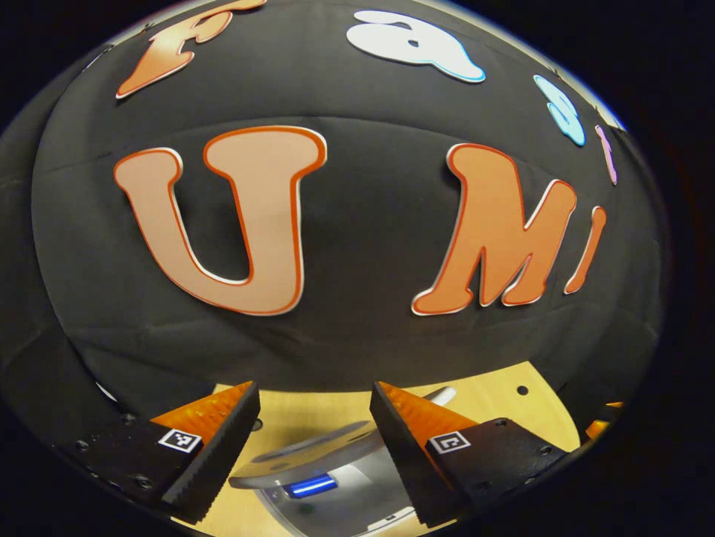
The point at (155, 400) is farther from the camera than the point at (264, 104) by 8.5 inches.
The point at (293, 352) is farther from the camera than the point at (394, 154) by 7.3 inches.
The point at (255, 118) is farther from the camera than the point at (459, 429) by 6.1 inches.
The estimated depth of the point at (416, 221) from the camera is 12.8 inches.
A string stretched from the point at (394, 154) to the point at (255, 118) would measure 7.4 inches.
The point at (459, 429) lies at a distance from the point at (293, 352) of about 17.5 inches.
